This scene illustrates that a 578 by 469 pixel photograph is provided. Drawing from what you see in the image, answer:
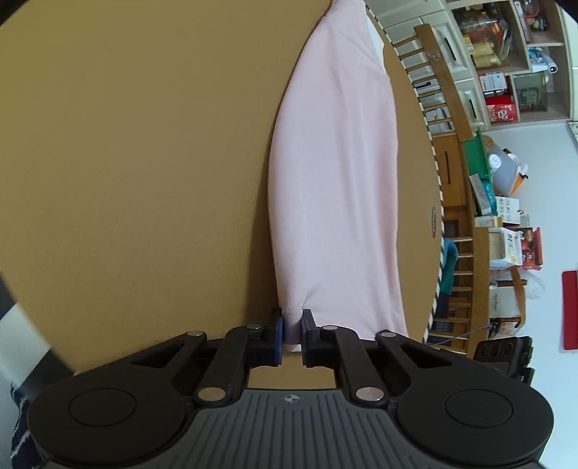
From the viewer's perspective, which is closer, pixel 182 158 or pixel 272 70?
pixel 182 158

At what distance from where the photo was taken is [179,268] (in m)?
0.114

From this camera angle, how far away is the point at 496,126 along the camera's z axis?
1.148 m

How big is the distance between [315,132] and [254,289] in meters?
0.118

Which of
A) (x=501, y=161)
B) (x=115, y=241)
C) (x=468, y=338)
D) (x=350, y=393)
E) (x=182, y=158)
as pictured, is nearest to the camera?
(x=350, y=393)

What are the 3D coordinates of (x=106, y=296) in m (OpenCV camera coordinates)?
(-0.075, 0.018, 0.088)

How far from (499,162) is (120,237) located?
3.970ft

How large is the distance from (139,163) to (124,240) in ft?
0.113

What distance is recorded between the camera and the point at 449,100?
691 mm

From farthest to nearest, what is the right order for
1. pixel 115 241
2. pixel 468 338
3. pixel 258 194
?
pixel 468 338, pixel 258 194, pixel 115 241

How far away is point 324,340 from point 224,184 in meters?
0.091

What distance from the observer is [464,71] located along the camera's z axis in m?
0.905

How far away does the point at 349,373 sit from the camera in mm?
68

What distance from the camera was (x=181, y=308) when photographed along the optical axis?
4.48 inches

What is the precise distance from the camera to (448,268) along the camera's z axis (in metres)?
0.727

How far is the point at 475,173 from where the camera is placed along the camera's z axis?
868 mm

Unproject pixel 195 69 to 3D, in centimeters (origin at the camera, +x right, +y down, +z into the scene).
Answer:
(-5.4, -10.1, 11.7)

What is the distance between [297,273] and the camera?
0.151m

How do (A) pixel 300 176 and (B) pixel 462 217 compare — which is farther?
(B) pixel 462 217

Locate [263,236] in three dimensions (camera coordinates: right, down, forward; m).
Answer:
(-0.016, -0.008, 0.152)

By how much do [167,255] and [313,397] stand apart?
0.086m

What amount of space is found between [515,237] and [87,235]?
116.1 centimetres

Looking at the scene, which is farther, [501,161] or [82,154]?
[501,161]
